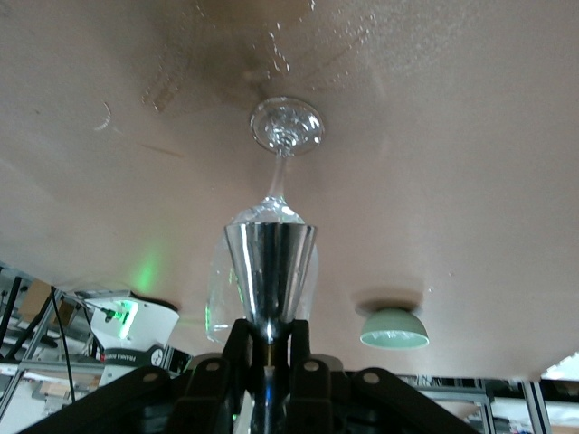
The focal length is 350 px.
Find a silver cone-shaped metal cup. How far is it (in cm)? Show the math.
Position in the image: (270, 252)
Opposite edges: (270, 223), (270, 343)
Size in pixels = 343 − 223 = 120 px
Actual size ≈ 4.8 cm
Distance from the camera = focal length × actual size / size in pixels = 350 × 4.8 / 120 = 14.0 cm
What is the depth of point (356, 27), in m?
0.243
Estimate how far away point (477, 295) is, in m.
0.608
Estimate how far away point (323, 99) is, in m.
0.297
